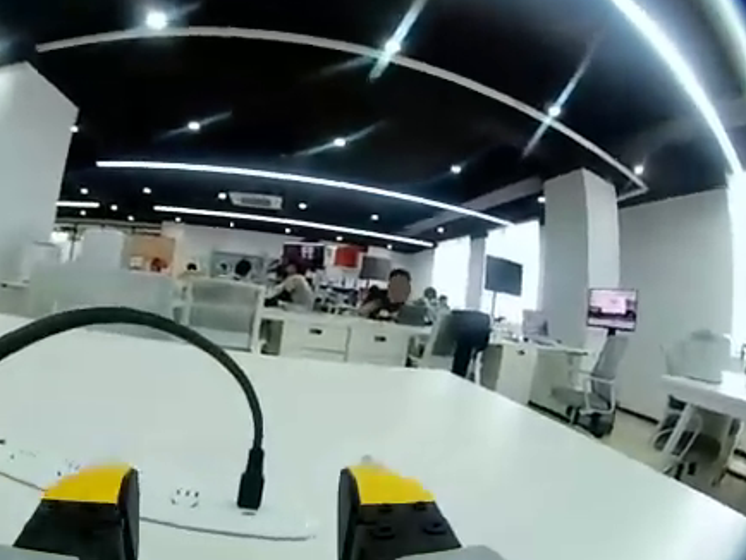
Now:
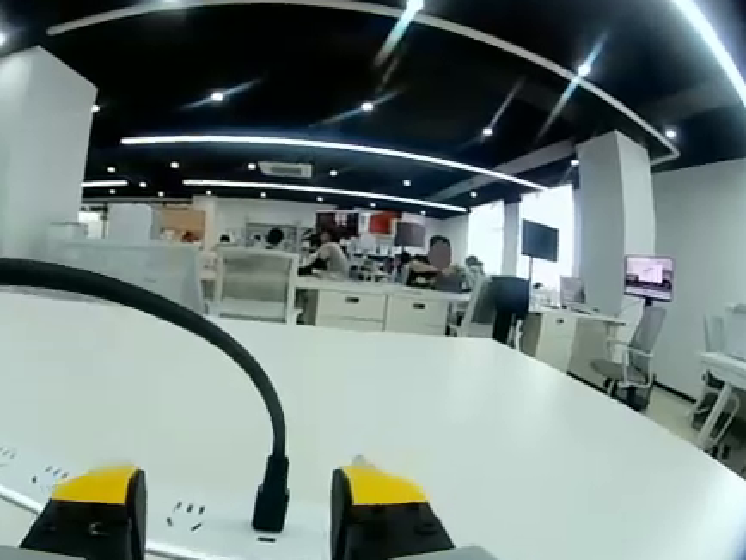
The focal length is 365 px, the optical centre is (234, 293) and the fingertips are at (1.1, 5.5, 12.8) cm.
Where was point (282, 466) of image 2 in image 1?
[259, 456]
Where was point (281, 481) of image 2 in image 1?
[258, 469]
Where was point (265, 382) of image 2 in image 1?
[248, 385]
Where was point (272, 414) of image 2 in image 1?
[254, 412]
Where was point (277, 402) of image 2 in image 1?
[257, 404]
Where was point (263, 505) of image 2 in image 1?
[246, 488]
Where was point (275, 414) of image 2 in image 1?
[256, 413]
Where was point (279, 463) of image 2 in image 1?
[257, 454]
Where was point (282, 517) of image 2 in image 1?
[259, 497]
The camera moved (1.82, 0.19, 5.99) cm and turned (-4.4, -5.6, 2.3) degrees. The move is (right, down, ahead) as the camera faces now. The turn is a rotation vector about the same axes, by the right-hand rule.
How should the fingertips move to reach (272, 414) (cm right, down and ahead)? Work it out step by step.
In image 1: (254, 412)
Lens distortion: small
Corrected for the turn = (254, 412) rotated by (4.4, 5.6, -2.3) degrees = (293, 381)
Shift in y = 381 - 414 = -33 px
Pixels from centre = 381 - 293 = 88 px
Depth = (focal length · move down - pixels from centre · move ahead) / shift = (365 · 0.19 - 88 · 5.99) / (-33) = (69.35 - 527.12) / (-33) = -457.77 / (-33) = 13.9 cm
Right of the camera ≈ 1.5 cm
Down from the camera ≈ 4.8 cm
From the fingertips = (right, down, depth) - fingertips = (1.5, 4.8, 13.9) - (1.1, 5.5, 12.8) = (0.4, -0.7, 1.1) cm
Between the fingers? maybe
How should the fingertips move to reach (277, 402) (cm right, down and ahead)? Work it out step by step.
In image 1: (257, 404)
Lens distortion: small
Corrected for the turn = (257, 404) rotated by (4.4, 5.6, -2.3) degrees = (296, 373)
Shift in y = 373 - 402 = -29 px
Pixels from centre = 373 - 293 = 80 px
Depth = (focal length · move down - pixels from centre · move ahead) / shift = (365 · 0.19 - 80 · 5.99) / (-29) = (69.35 - 479.2) / (-29) = -409.85 / (-29) = 14.1 cm
Right of the camera ≈ 1.7 cm
Down from the camera ≈ 4.4 cm
From the fingertips = (right, down, depth) - fingertips = (1.7, 4.4, 14.1) - (1.1, 5.5, 12.8) = (0.6, -1.1, 1.3) cm
Between the fingers? maybe
